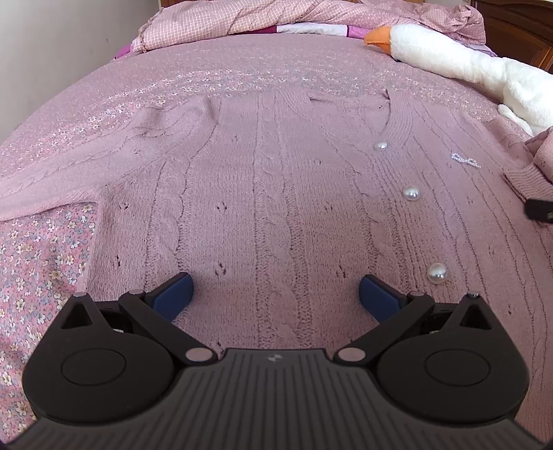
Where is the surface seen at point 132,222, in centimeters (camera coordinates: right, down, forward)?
(-10.5, 0.4, 16.9)

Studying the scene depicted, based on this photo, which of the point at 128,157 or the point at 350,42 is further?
the point at 350,42

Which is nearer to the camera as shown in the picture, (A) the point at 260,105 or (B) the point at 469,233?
(B) the point at 469,233

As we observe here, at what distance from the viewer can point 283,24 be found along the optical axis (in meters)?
0.82

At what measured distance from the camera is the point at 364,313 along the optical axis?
12.5 centimetres

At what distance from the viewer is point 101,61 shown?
62.97 inches

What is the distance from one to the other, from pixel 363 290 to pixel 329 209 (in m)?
0.06

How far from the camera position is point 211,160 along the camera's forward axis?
21.4 centimetres

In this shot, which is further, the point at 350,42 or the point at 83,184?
the point at 350,42

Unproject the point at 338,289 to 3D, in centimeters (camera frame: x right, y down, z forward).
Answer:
(3.4, 3.9, 13.5)

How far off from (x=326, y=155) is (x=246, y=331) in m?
0.15

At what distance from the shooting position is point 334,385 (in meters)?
0.05

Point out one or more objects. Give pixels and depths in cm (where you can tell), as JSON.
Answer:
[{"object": "crumpled pink checked duvet", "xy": [276, 17], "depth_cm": 78.7}, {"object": "pink cable-knit cardigan", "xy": [276, 193]}]

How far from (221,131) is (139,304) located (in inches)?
8.26

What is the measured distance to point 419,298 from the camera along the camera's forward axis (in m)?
0.08

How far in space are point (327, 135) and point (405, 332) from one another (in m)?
0.20

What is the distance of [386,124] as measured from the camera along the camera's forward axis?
0.26 meters

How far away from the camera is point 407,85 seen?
1.223 ft
